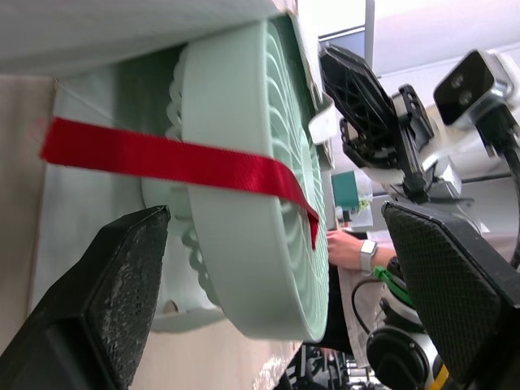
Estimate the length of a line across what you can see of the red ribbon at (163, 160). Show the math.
Physical size ≈ 7.8 cm
Opposite edges: (51, 124), (314, 210)
Apparent size = √((314 - 51)² + (210 - 124)²) = 277 px
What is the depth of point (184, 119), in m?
0.080
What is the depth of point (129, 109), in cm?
13.6
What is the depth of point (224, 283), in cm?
8.0
